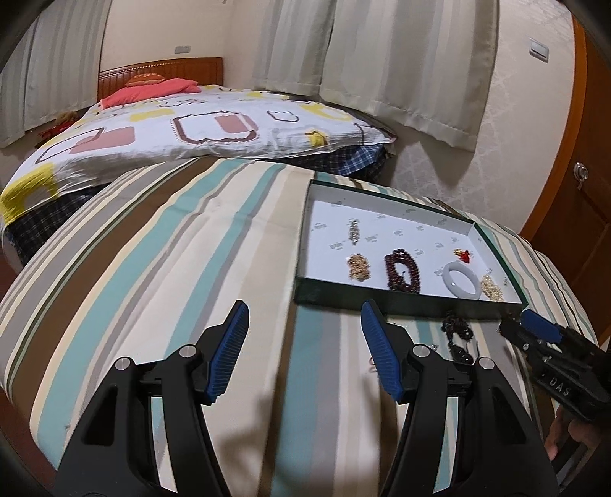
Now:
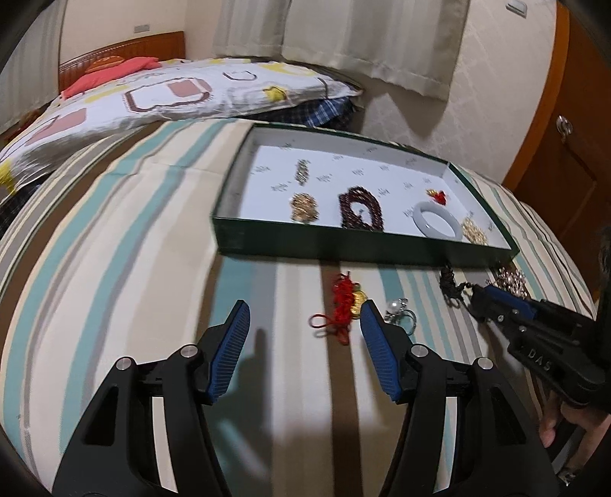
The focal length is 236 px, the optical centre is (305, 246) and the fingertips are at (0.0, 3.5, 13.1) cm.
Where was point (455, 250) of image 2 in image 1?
[474, 305]
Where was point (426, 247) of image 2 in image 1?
[453, 305]
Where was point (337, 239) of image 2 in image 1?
[386, 299]
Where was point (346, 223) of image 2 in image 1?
[392, 283]
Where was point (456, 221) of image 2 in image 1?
[477, 279]
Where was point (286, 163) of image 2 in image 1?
[339, 221]
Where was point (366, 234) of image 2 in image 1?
[408, 296]
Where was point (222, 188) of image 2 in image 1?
[300, 249]
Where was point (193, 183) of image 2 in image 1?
[259, 233]
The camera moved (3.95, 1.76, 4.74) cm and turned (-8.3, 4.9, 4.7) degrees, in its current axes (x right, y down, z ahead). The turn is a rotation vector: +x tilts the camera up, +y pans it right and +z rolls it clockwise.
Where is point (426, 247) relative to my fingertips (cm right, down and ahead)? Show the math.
Match in image 1: (453, 305)
Lens distortion: too large to triangulate
Depth by eye ≈ 18.0 cm
Right of the camera ≈ 10.2 cm
Down from the camera ≈ 0.1 cm
Offset = (right, down, depth) − fingertips = (10.2, 0.1, 18.0) − (0.0, 3.5, 13.1) = (10.2, -3.4, 4.9) cm
Would closing now pinch that exact spot? no
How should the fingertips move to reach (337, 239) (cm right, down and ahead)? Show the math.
Match in image 1: (386, 299)
Lens distortion: too large to triangulate
Depth by eye ≈ 16.9 cm
Right of the camera = (x − centre x) × depth ÷ focal length = (337 − 305) × 16.9 ÷ 236 = 2.3 cm
Down from the camera = (y − centre y) × depth ÷ focal length = (239 − 246) × 16.9 ÷ 236 = -0.5 cm
Offset = (right, down, depth) − fingertips = (2.3, -0.5, 16.9) − (0.0, 3.5, 13.1) = (2.3, -4.0, 3.8) cm
Would closing now pinch that exact spot? no
